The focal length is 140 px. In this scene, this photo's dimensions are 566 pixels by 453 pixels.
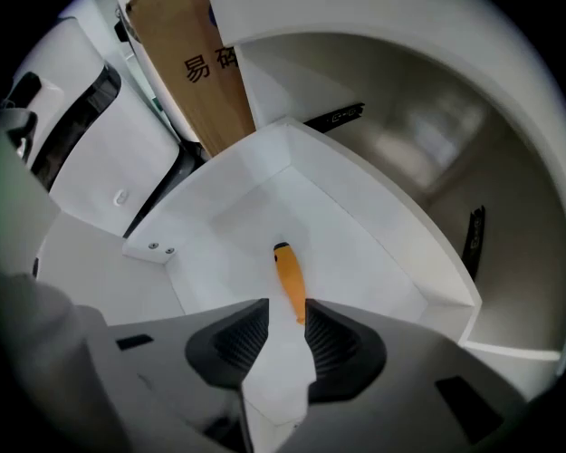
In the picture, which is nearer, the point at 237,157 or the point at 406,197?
the point at 406,197

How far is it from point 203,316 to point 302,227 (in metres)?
0.144

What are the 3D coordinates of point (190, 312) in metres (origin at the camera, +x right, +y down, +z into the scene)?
(-0.131, 0.120, 0.152)

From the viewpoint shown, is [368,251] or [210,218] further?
[210,218]

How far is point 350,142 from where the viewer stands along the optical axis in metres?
0.325

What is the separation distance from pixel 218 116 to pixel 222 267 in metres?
0.271

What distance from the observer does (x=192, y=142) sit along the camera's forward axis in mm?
477

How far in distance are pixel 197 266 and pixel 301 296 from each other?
0.481ft

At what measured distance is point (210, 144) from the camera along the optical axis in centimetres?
25.5

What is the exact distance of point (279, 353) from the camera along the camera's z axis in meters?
0.130

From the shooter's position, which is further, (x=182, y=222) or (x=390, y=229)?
(x=182, y=222)

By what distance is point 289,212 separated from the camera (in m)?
0.187

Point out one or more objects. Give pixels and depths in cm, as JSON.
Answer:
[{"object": "orange handle", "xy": [289, 282], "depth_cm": 14.9}]

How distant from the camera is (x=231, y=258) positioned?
0.172 meters

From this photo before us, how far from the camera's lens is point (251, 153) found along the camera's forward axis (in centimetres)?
16.1

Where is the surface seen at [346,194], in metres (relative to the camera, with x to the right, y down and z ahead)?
(0.079, -0.041, 0.160)

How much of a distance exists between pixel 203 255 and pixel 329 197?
0.197 m

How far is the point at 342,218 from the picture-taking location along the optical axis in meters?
0.176
